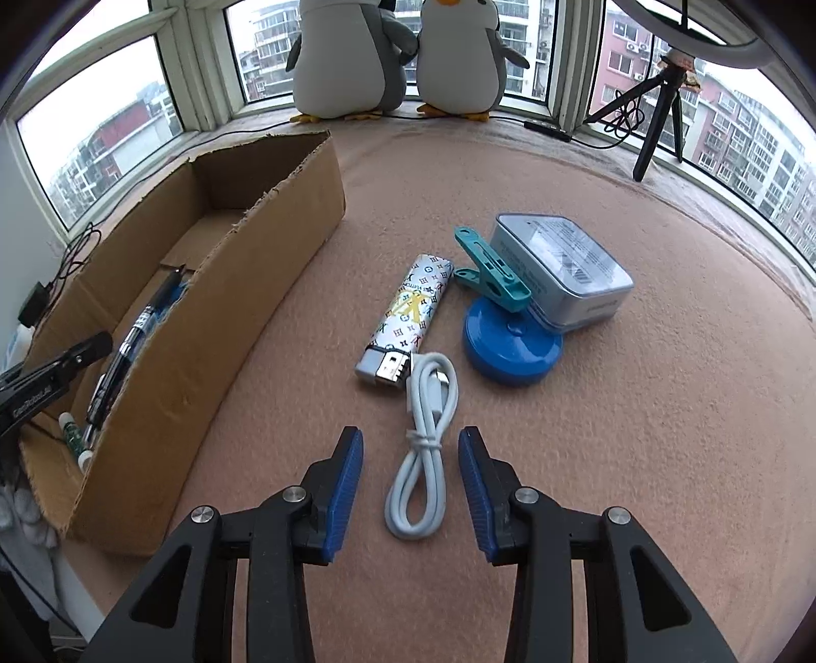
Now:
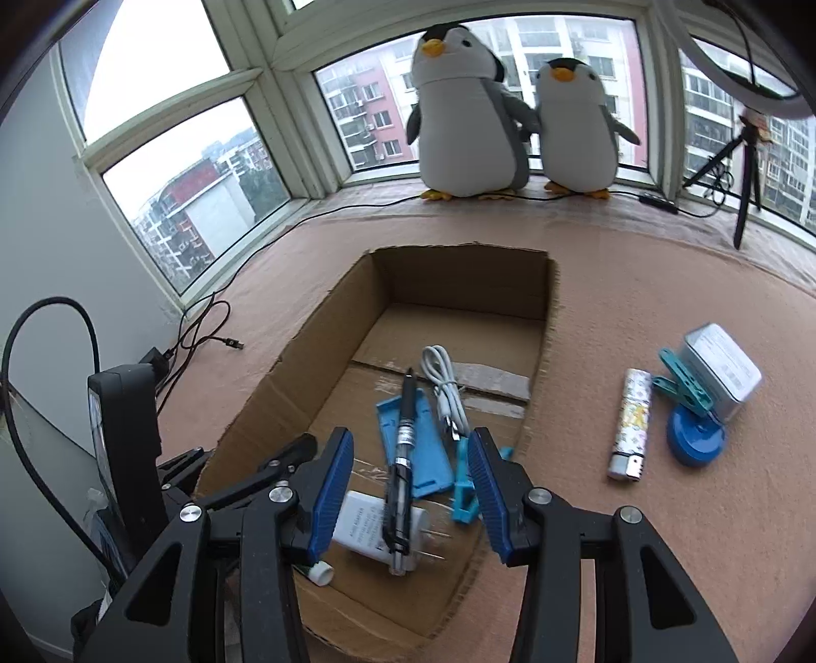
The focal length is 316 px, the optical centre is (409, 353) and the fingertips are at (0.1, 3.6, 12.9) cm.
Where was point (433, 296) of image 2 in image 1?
[240, 197]
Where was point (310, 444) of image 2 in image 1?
[104, 341]
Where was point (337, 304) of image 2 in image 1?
[148, 209]
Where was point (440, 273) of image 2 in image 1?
[242, 172]
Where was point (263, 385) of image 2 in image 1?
[73, 285]
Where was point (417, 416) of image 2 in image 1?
[167, 305]
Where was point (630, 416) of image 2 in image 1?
[400, 304]
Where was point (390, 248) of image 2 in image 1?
[206, 154]
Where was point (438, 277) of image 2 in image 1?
[241, 177]
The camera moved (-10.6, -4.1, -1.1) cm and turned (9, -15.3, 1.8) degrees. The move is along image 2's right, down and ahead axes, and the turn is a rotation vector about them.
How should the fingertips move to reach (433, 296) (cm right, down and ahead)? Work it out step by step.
In image 1: (240, 197)
Lens distortion: too large to triangulate
Depth ≈ 28.1 cm
Right of the camera = (x - centre x) * depth / focal length = (433 - 409) * 28.1 / 316 = 2.1 cm
Down from the camera = (y - centre y) * depth / focal length = (296 - 353) * 28.1 / 316 = -5.1 cm
Offset = (right, down, depth) - fingertips = (2.1, -5.1, 28.1) - (0.1, 3.6, 12.9) = (2.0, -8.7, 15.2) cm
Between the fingers? no
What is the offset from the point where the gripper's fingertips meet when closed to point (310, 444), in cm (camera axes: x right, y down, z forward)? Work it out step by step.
In image 1: (104, 341)
Lens distortion: too large to triangulate
Depth ≈ 21.2 cm
Right of the camera ≈ -7.1 cm
Down from the camera ≈ 6.6 cm
Offset = (right, down, depth) - fingertips = (-7.1, 6.6, 21.2) - (0.1, 3.6, 12.9) = (-7.2, 3.0, 8.3) cm
Between the fingers? no
